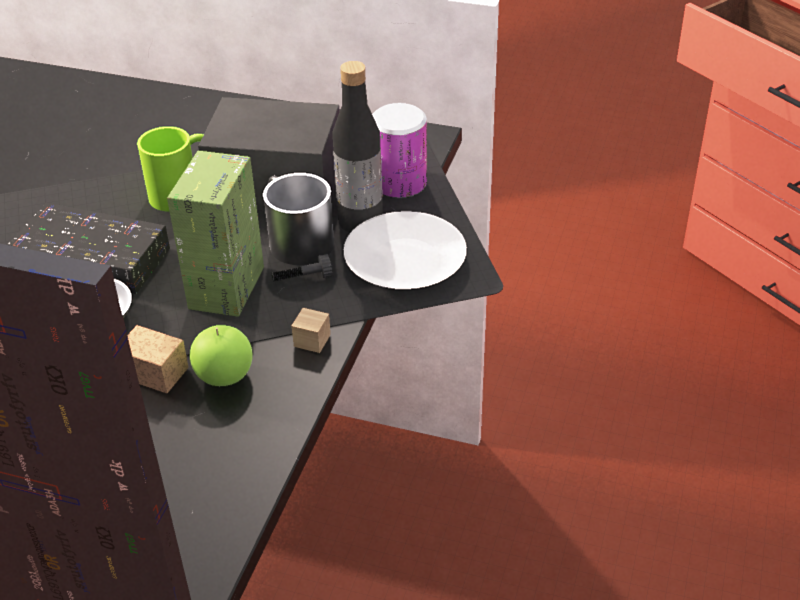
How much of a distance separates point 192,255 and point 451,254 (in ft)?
1.076

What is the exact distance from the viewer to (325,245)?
57.66 inches

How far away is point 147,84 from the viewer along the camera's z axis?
1810mm

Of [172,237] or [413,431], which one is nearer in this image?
[172,237]

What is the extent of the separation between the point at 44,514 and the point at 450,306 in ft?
4.270

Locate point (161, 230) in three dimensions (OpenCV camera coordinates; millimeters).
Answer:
(-303, -88, 1462)

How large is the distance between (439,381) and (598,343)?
0.488m

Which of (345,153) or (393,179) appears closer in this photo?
(345,153)

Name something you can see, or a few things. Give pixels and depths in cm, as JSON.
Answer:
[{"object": "mug", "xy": [164, 161], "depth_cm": 150.2}, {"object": "bolt", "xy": [307, 269], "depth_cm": 143.0}]

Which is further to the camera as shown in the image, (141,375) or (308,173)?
(308,173)

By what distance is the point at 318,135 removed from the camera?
1510 millimetres

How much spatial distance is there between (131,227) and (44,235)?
0.109 meters

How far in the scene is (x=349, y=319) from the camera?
1387mm

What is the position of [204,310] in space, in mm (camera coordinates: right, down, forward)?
(-238, 13, 1400)

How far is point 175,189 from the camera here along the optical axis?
1.305m

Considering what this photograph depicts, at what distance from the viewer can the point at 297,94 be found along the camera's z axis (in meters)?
1.941

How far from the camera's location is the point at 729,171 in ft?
8.549

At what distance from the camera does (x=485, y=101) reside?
72.34 inches
